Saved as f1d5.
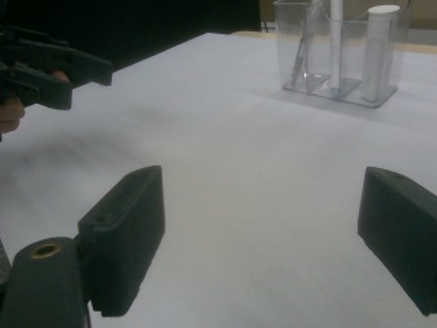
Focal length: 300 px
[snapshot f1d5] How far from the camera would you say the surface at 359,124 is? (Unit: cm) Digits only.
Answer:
28.6
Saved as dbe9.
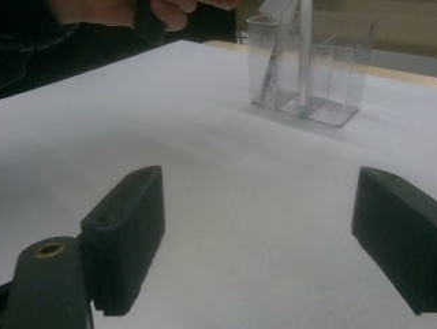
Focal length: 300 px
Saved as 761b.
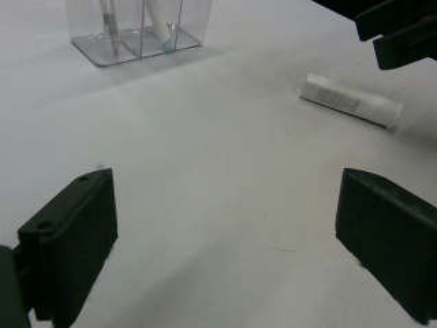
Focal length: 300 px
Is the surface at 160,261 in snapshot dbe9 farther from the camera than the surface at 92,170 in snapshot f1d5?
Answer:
no
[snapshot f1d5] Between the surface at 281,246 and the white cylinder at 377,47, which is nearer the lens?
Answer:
surface at 281,246
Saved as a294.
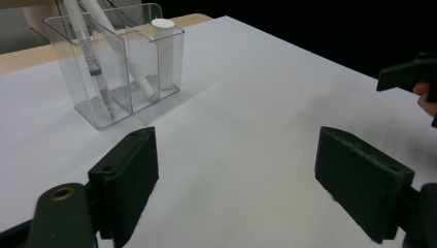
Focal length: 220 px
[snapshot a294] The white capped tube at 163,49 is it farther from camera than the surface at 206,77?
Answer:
no
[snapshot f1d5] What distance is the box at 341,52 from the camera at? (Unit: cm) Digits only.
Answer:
29.3
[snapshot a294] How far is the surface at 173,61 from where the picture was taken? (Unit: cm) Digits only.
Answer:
27.9
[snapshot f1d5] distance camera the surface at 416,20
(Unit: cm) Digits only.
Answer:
143.0
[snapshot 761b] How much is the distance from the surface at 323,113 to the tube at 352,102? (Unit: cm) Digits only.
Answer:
2.7
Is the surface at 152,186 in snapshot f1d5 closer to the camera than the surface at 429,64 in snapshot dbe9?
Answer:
yes
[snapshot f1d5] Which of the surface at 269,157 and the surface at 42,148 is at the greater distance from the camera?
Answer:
surface at 42,148
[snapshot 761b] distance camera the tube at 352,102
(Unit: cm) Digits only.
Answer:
28.1
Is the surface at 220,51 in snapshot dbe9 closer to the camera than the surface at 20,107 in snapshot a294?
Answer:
no
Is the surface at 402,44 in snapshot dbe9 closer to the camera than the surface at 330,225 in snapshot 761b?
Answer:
no
